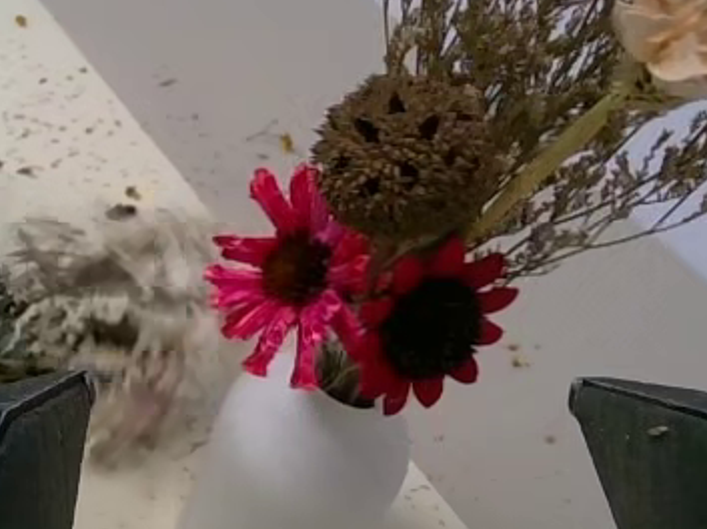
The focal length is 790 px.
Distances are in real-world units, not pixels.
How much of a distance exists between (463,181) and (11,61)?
516mm

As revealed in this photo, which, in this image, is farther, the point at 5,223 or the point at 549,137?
the point at 5,223

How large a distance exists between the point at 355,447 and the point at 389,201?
0.14 metres

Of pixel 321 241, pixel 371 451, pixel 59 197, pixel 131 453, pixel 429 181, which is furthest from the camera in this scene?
pixel 59 197

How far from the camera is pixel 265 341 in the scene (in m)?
0.21

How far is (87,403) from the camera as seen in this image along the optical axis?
10.3 centimetres

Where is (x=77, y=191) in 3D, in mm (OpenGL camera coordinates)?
(-176, 47, -497)

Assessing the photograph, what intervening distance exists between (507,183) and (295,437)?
0.14 meters

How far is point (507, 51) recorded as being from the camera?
16.3cm

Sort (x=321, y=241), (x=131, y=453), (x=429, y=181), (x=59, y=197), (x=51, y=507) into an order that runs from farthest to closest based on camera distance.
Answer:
(x=59, y=197) > (x=131, y=453) > (x=321, y=241) > (x=429, y=181) > (x=51, y=507)

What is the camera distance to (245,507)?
29.1cm

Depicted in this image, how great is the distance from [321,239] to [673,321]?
0.53 metres

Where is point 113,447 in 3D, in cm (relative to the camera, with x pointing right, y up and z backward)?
(-11.6, -8.9, -37.0)

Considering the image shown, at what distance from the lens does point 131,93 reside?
0.60 metres

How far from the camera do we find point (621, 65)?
0.499 ft

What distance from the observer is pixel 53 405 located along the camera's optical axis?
0.09 m

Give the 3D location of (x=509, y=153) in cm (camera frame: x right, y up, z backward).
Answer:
(3.2, 2.3, -17.1)

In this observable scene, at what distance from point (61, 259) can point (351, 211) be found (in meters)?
0.24

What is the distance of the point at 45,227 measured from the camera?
38.0 cm

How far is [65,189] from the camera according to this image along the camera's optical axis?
19.45 inches

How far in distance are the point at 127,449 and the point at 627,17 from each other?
31.0 centimetres

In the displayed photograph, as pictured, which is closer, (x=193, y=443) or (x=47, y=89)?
(x=193, y=443)

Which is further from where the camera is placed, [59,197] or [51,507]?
[59,197]
